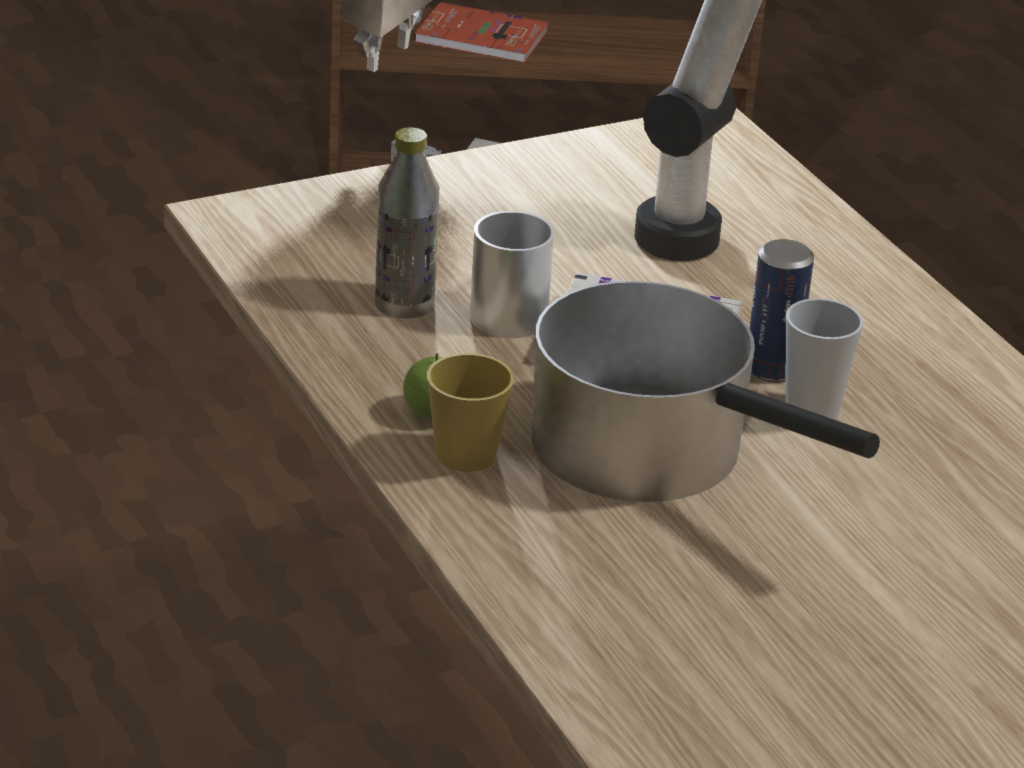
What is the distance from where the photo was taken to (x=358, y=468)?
247.3 centimetres

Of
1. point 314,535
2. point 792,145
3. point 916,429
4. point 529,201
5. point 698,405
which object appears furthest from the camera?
point 792,145

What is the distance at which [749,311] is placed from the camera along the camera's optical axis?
2.734 metres

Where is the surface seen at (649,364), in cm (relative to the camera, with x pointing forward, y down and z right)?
(258.9, -1.9, 13.2)

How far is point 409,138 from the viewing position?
102.44 inches

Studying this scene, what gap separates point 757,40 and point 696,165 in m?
1.601

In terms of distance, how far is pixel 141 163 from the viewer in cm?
462.7

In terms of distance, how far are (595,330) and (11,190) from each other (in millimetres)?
2184

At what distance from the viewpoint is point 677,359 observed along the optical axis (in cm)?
257.7

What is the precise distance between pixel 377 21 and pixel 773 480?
700mm

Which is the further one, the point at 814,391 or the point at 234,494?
the point at 234,494

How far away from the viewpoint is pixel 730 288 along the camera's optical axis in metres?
2.770

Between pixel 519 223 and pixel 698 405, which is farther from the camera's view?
pixel 519 223

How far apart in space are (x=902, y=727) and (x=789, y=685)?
10.0 cm

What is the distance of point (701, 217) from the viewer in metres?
2.814

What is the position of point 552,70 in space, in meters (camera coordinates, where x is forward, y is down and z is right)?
(4.359, -0.505, 0.065)

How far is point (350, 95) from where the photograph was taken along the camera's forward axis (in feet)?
16.022
